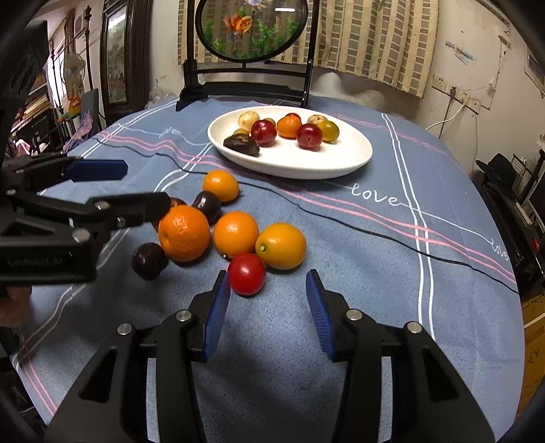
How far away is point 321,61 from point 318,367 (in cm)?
115.5

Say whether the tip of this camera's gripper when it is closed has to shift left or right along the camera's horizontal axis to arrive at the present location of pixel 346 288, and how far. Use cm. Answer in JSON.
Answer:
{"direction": "right", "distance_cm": 6.1}

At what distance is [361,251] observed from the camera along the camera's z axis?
17.9 cm

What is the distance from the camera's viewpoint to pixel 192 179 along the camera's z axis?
9.77 inches

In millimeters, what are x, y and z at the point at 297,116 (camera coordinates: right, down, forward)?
(52, -195, 348)

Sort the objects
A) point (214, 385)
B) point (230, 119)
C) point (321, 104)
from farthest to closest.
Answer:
point (321, 104) > point (230, 119) > point (214, 385)

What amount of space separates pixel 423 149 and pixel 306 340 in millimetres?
459

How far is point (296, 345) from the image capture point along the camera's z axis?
0.125 metres

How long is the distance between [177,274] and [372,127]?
469 mm

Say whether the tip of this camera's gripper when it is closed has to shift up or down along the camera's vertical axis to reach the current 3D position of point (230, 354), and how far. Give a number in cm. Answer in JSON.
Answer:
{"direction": "down", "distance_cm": 5.1}

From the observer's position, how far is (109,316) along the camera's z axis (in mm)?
121

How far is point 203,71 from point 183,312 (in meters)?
0.618

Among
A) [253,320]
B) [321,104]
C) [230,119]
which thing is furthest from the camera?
[321,104]

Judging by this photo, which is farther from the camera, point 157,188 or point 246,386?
point 157,188

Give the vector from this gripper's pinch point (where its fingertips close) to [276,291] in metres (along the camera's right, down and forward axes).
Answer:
(0.004, 0.016, 0.024)

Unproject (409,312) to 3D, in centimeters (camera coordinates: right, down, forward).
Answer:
(11.9, 7.7, 13.7)

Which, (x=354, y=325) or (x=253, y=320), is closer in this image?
(x=354, y=325)

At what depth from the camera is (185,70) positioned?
1.442ft

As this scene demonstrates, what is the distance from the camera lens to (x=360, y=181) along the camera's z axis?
26.0 centimetres

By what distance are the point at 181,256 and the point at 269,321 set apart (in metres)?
0.082

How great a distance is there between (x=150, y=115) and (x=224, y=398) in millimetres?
588

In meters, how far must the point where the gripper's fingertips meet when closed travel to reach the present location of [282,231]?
0.039

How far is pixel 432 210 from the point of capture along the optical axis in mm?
221

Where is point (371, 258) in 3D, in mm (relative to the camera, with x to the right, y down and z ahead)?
(93, 33, 174)

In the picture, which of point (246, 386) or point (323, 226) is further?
point (323, 226)

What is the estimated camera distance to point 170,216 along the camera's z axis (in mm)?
152

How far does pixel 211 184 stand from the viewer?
20.6 centimetres
